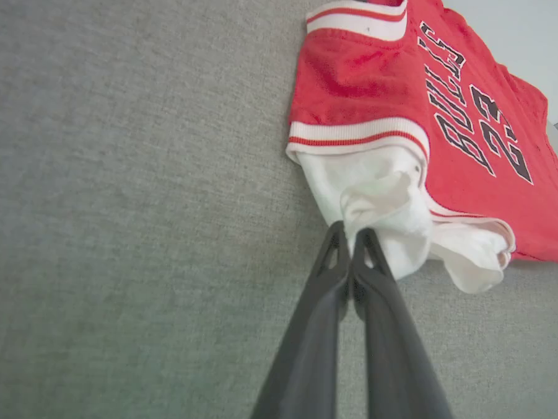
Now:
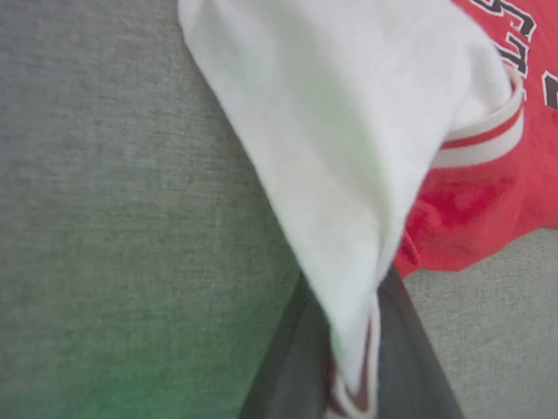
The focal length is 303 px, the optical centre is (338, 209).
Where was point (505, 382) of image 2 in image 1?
[463, 398]
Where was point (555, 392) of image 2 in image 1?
out of view
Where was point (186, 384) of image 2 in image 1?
[261, 338]
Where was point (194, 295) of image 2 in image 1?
[275, 278]
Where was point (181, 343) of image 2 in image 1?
[263, 309]
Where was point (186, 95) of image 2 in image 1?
[285, 156]
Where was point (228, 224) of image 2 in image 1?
[299, 237]
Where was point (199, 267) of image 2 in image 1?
[280, 261]
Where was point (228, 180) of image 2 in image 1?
[302, 210]
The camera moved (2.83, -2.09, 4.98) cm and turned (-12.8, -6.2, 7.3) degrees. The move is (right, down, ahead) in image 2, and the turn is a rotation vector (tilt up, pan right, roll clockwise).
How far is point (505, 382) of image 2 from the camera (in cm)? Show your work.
Match in image 1: (463, 398)
Lens distortion: small
With the camera's turn undone = (463, 398) rotated by (12.8, 6.2, -7.3) degrees = (506, 304)
Parallax in y = 304 - 382 = -78 px
Pixels from centre = 304 - 209 = 95 px
Depth = (focal length × move down - pixels from centre × move ahead) / parallax = (303 × (-2.09) - 95 × 4.98) / (-78) = (-633.27 - 473.1) / (-78) = -1106.37 / (-78) = 14.2 cm
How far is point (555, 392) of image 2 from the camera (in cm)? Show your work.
Match in image 1: out of view, so can't triangulate
Depth ≈ 16.6 cm
